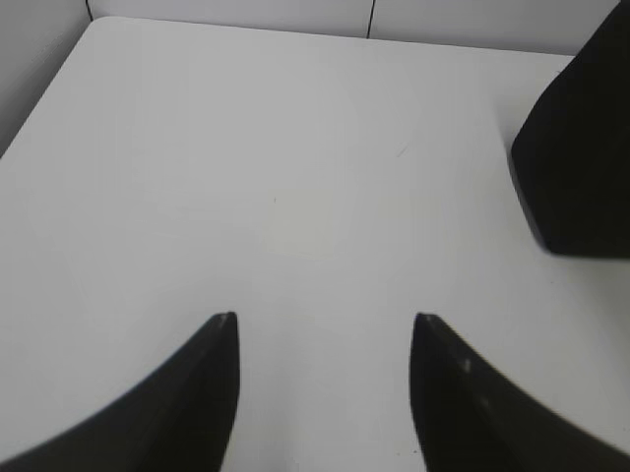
Q: How far ahead of your fingertips is the black bag near column 569, row 162, counting only the way the gripper faces? Use a full sentence.
A: The fingertips would draw level with the black bag near column 569, row 162 after a forward move of 0.297 m.
Q: What direction, left or right, puts the gripper in line with the black bag near column 569, row 162? Use a full sentence.
A: To reach the black bag near column 569, row 162, the hand has to go right.
